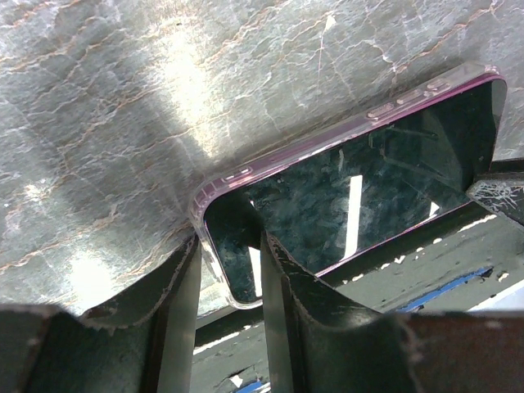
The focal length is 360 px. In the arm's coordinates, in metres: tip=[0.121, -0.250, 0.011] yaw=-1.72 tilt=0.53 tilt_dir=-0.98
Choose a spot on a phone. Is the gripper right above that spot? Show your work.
Phone: pixel (367, 179)
Going straight down, the gripper lands at: (229, 241)
Gap right in the picture ≈ 0.065 m
Gap up in the picture ≈ 0.019 m
Picture right, in the arm's axes = (cos(yaw), sin(yaw)) = (cos(-1.72), sin(-1.72)) = (-0.149, -0.989)
Picture up, in the arm's axes = (-sin(yaw), cos(yaw)) = (0.989, -0.149)
Move = gap right × picture right + gap up × picture up = 0.065 × (-0.149, -0.989) + 0.019 × (0.989, -0.149) = (0.009, -0.067) m
Goal = tip + move = (0.121, -0.250) + (0.009, -0.067) = (0.130, -0.317) m
Length of the move = √(0.009² + (-0.067)²) = 0.068 m
Lined up (within 0.02 m)? 0.068 ≥ 0.02, so no
